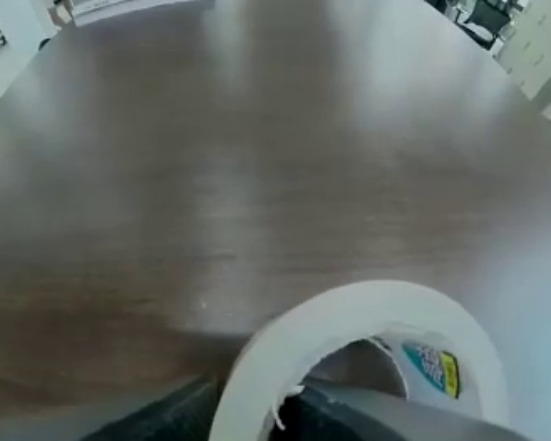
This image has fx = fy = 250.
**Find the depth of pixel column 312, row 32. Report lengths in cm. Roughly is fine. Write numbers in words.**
Thirty centimetres

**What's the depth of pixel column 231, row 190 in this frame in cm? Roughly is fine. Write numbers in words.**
Seventeen centimetres

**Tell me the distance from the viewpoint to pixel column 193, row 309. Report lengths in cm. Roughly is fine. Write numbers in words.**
Thirteen centimetres

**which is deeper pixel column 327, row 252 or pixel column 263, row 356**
Pixel column 327, row 252

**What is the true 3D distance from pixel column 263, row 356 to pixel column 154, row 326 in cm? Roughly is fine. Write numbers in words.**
Eight centimetres

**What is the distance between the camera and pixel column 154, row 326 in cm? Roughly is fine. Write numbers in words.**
Twelve centimetres

